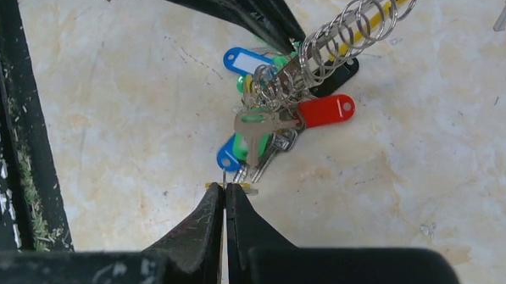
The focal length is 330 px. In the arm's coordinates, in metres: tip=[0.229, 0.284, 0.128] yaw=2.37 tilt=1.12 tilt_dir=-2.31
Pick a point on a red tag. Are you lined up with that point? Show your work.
Red tag: at (333, 108)
Going straight down, the gripper lands at: (240, 207)
Offset right in the picture: about 0.073 m
Offset up in the picture: about 0.075 m
Picture right, in the arm's axes = (cos(yaw), sin(yaw)) = (cos(2.37), sin(2.37)) = (-0.717, 0.697)
Picture up, in the arm's axes = (-sin(yaw), cos(yaw)) = (-0.697, -0.717)
Move = offset right * picture right + offset up * picture up = 0.073 * (-0.717, 0.697) + 0.075 * (-0.697, -0.717) = (-0.105, -0.003) m
Goal = tip + move = (0.229, 0.284) + (-0.105, -0.003) = (0.124, 0.281) m
Length of the move = sqrt((-0.105)^2 + (-0.003)^2) = 0.105 m
Lined up (within 0.02 m)? 0.105 >= 0.02, so no
